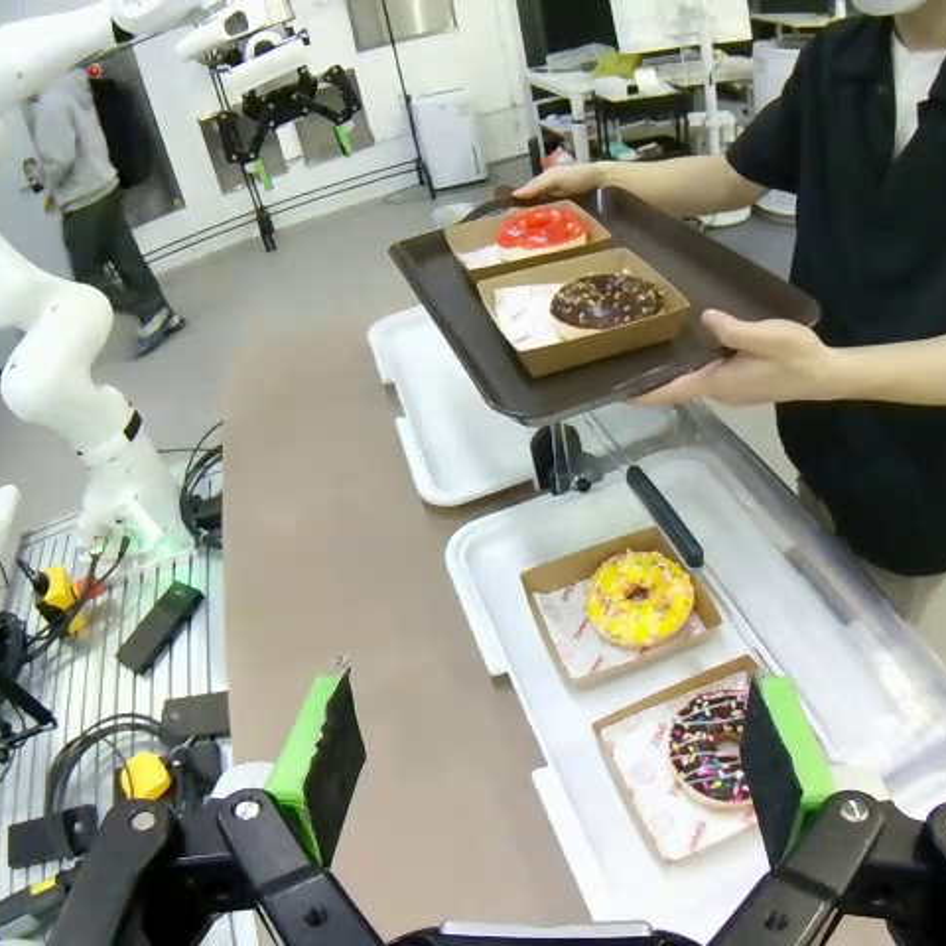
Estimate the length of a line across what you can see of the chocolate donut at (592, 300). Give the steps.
True size: about 9.1 cm
Edge pixels: (552, 301), (665, 301)
Size in pixels = 665 - 552 = 113 px
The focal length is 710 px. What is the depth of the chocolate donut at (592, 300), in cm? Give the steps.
Depth = focal length * true size / size in pixels = 710 * 9.1 / 113 = 57.2 cm
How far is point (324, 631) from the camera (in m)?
0.682
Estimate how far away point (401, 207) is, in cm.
390.4
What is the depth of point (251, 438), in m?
0.950
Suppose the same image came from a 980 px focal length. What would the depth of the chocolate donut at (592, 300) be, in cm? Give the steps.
Depth = focal length * true size / size in pixels = 980 * 9.1 / 113 = 78.9 cm
